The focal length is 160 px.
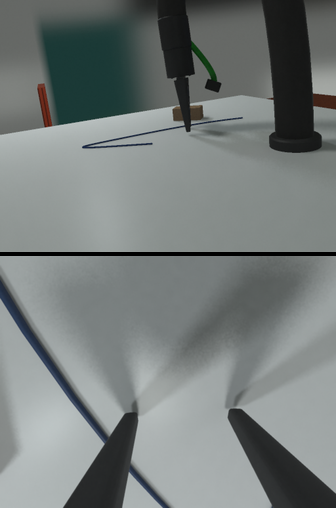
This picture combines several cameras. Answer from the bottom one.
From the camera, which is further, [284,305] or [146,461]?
[146,461]

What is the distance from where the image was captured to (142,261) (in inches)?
2.88

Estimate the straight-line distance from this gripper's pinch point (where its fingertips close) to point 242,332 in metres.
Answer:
0.058

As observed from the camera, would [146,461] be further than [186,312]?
Yes

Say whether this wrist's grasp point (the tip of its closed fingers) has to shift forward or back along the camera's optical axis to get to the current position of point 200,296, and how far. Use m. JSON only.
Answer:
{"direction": "back", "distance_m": 0.021}

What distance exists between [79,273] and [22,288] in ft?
0.087

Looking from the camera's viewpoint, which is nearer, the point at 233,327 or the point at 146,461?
the point at 233,327

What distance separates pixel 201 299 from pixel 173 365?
37 mm

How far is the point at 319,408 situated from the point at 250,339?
0.077m

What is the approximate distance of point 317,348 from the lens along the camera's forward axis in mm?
96

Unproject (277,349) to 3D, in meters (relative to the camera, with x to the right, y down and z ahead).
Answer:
(0.063, -0.018, 0.095)

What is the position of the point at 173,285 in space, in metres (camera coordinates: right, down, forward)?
(0.002, -0.046, 0.078)

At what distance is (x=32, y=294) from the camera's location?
0.075m

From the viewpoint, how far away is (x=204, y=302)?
0.082 meters

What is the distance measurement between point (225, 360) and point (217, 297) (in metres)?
0.033

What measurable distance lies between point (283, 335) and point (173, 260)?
0.231 feet

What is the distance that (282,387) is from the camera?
0.105 metres

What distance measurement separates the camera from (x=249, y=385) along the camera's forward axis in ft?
0.337

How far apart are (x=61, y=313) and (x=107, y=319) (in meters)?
0.021

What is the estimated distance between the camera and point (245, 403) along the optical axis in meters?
0.108

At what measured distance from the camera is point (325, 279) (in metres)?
0.082

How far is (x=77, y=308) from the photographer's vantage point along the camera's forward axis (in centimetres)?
7.9

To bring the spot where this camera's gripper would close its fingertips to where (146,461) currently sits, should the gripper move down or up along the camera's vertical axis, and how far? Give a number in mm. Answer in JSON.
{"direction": "down", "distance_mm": 37}

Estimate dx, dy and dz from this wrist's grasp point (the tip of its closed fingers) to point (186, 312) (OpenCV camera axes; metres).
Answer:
(0.000, -0.056, -0.018)

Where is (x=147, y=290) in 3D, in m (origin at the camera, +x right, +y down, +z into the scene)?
(-0.010, -0.043, 0.078)
